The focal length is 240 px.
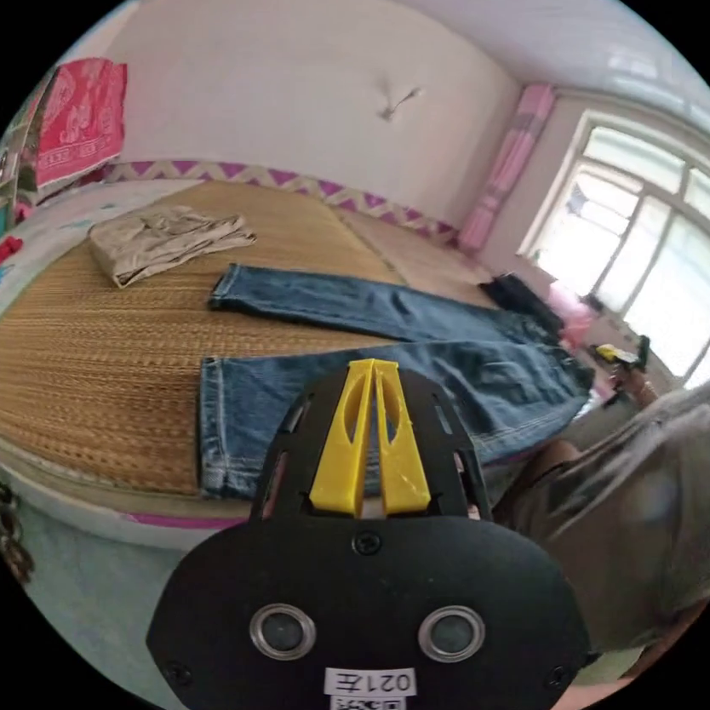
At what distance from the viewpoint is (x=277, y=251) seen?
0.708 metres

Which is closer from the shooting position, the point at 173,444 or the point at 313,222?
the point at 173,444

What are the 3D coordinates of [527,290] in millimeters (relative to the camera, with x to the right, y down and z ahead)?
(921, -354, 1058)

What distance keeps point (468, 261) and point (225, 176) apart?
7.920ft

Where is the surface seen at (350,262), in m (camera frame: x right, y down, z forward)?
(-0.020, -0.325, 0.814)

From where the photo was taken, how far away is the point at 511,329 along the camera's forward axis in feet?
2.613

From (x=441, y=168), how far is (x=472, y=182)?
465mm

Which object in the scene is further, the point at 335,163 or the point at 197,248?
the point at 335,163

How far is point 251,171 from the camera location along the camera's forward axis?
1659 millimetres

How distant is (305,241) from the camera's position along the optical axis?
2.834 ft

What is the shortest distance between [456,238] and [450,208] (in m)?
0.417

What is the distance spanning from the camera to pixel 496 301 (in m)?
1.142

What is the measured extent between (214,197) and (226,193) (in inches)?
7.72

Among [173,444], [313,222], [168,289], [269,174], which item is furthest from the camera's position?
[269,174]

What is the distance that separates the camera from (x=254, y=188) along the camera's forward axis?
157.2 cm

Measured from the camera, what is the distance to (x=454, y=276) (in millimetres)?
1295

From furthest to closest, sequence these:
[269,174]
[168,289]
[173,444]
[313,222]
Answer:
[269,174] > [313,222] > [168,289] > [173,444]

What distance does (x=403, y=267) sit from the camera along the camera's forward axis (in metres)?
1.019

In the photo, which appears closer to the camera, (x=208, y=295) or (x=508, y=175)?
(x=208, y=295)

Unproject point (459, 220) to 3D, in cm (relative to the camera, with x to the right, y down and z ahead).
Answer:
(124.0, -165.8, 248.4)

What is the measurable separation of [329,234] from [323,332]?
2.636 ft

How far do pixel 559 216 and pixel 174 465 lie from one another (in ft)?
10.053

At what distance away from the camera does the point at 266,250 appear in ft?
2.260
